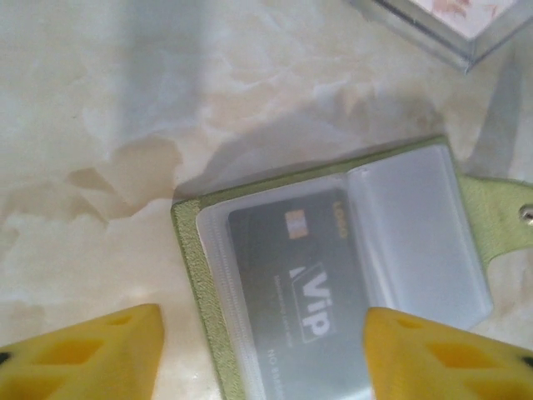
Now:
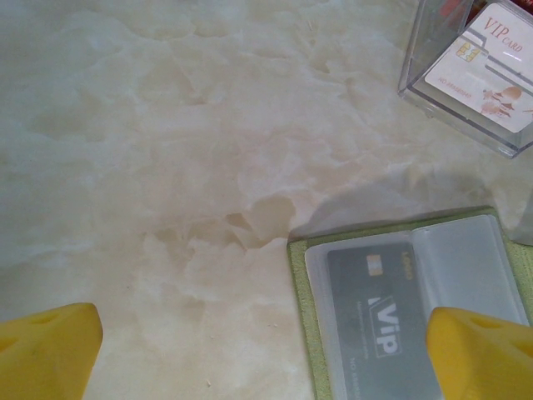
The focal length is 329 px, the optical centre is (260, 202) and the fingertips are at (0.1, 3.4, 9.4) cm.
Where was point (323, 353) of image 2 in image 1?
[231, 349]
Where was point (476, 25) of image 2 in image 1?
out of view
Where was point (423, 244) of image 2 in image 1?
[361, 189]
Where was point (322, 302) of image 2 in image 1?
[225, 282]
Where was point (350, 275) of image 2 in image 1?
[263, 241]
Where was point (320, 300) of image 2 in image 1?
[222, 281]
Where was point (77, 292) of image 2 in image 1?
out of view
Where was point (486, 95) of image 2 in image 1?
out of view
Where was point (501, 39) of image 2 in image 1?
out of view
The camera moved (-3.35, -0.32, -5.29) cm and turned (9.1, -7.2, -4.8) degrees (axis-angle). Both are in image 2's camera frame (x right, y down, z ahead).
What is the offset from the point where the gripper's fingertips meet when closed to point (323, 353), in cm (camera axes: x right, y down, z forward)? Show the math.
In image 1: (231, 349)
Lens distortion: small
With the camera's turn undone = (231, 349) rotated by (-9.1, 7.2, 4.8) degrees = (256, 414)
Shift in x = 256 - 323 = -67 px
Pixels from centre = 256 - 260 = -4 px
Depth = (focal length × move right - pixels from centre × move ahead) / shift = (329 × (-3.35) - (-4) × (-5.29)) / (-67) = (-1102.15 - 21.16) / (-67) = -1123.31 / (-67) = 16.8 cm
Right of the camera = (x - centre x) × depth / focal length = (323 - 260) × 16.8 / 329 = 3.2 cm
Down from the camera = (y - centre y) × depth / focal length = (353 - 202) × 16.8 / 329 = 7.7 cm
Offset = (right, down, depth) - fingertips = (3.2, 7.7, 16.8) - (0.1, 3.4, 9.4) = (3.1, 4.3, 7.4) cm
Between the fingers? no
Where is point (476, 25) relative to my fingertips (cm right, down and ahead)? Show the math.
In image 1: out of view, so can't triangulate
Depth ≈ 19.5 cm
Right of the camera ≈ 13.0 cm
Down from the camera ≈ -10.7 cm
Offset = (right, down, depth) - fingertips = (13.0, -10.7, 19.5) - (0.1, 3.4, 9.4) = (12.9, -14.1, 10.1) cm
Between the fingers? no
